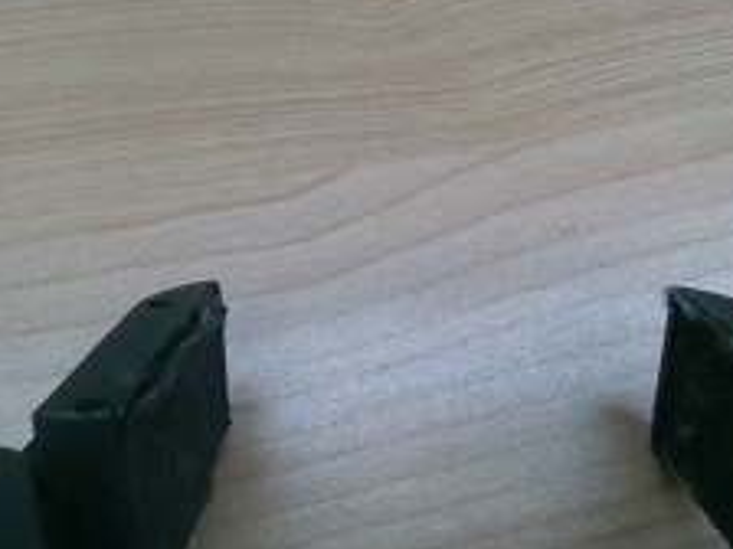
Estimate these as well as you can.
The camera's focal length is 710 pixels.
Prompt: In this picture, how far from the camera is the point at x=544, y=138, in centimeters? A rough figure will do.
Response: 14

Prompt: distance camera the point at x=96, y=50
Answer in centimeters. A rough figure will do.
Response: 15

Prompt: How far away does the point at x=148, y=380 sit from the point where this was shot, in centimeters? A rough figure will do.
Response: 7

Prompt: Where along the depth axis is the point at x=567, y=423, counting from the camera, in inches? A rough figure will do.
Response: 4

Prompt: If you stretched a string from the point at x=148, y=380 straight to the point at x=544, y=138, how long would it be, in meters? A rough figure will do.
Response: 0.10

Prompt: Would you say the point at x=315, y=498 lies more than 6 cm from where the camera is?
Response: Yes

